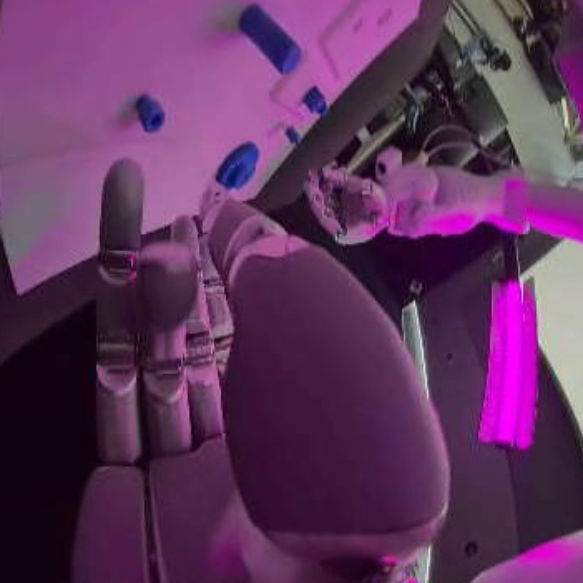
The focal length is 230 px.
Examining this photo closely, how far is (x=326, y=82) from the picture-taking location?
0.756 feet

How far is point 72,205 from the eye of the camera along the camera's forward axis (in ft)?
0.311

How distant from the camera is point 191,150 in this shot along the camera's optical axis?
16.6cm

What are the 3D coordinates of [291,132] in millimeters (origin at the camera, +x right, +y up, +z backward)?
(3, 159, -253)

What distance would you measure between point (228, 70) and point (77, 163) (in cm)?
11.0

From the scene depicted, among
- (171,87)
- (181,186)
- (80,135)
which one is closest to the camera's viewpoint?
(80,135)

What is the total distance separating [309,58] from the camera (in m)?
0.171

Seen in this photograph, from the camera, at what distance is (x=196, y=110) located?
132mm

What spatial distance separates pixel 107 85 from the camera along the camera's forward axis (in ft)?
0.215

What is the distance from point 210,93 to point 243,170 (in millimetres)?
113

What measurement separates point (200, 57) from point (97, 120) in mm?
66

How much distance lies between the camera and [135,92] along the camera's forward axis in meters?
0.082

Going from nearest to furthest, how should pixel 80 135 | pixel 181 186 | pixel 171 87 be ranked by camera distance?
pixel 80 135
pixel 171 87
pixel 181 186

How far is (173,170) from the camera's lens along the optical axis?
0.548 ft

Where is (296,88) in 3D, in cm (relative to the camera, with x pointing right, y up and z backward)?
(1.0, 17.2, -20.2)

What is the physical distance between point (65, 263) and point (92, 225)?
39mm

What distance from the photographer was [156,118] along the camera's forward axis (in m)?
0.094

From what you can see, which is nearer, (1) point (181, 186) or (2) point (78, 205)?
(2) point (78, 205)

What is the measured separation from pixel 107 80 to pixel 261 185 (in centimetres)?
33.8

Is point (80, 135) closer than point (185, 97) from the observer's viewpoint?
Yes

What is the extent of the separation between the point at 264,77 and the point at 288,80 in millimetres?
36

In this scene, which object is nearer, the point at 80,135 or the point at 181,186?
the point at 80,135

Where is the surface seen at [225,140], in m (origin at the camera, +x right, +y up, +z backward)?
(-0.062, 0.120, -0.194)
